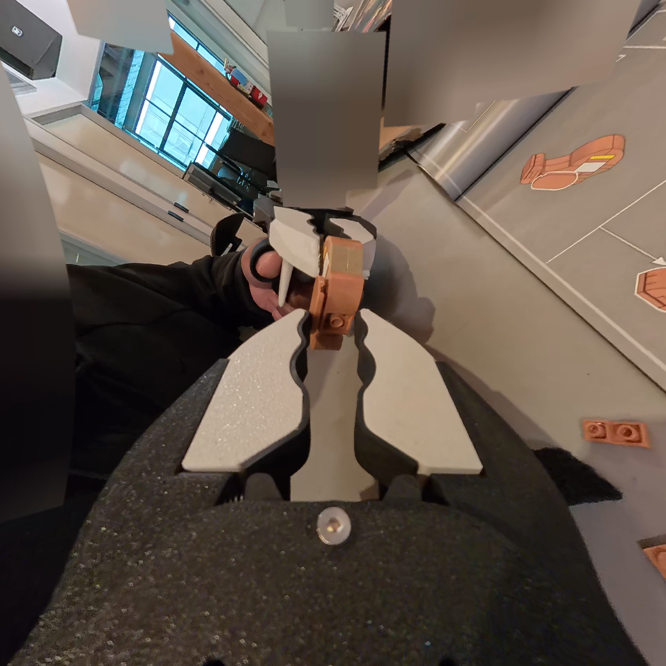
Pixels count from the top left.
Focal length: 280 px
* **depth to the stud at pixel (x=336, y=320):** 14.2 centimetres
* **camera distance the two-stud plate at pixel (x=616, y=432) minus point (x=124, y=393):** -17.8 centimetres
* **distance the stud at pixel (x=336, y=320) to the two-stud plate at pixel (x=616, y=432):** 11.7 centimetres
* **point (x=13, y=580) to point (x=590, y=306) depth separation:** 5.6 centimetres
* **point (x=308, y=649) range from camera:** 3.7 centimetres
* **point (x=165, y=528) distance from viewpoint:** 5.2 centimetres
